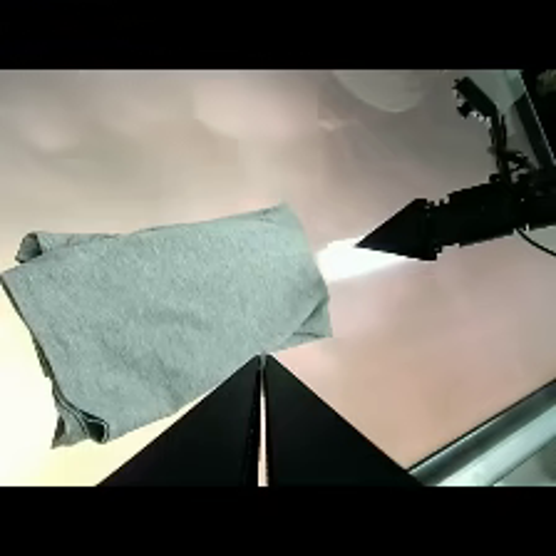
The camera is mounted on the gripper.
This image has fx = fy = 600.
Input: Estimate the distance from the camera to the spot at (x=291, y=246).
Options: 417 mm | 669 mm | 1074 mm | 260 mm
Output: 669 mm
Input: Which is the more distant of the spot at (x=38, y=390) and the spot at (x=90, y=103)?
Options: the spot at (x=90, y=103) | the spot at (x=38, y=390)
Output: the spot at (x=90, y=103)
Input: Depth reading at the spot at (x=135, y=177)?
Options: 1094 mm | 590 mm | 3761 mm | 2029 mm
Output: 590 mm
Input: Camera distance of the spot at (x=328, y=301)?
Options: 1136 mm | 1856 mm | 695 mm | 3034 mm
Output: 695 mm
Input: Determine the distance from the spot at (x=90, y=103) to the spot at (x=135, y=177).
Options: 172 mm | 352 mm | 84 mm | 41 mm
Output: 84 mm
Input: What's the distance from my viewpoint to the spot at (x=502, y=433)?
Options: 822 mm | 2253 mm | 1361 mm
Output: 822 mm
